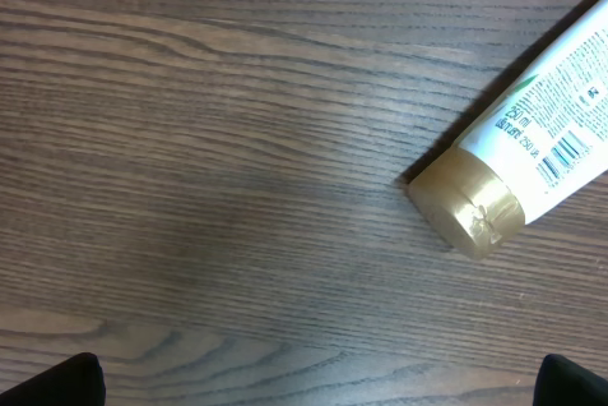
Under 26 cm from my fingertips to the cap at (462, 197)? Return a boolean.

True

